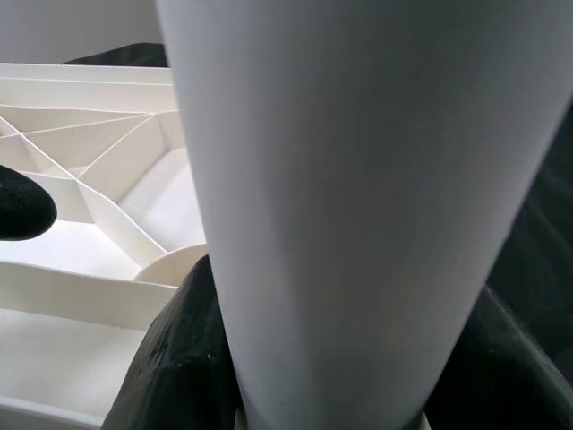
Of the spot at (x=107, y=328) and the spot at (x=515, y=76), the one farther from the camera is the spot at (x=107, y=328).
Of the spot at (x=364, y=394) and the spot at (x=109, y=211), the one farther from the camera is the spot at (x=109, y=211).
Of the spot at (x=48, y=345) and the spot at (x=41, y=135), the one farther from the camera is the spot at (x=41, y=135).
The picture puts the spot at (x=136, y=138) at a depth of 0.280 metres.
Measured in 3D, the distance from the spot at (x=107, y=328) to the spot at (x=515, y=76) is 0.190 metres.
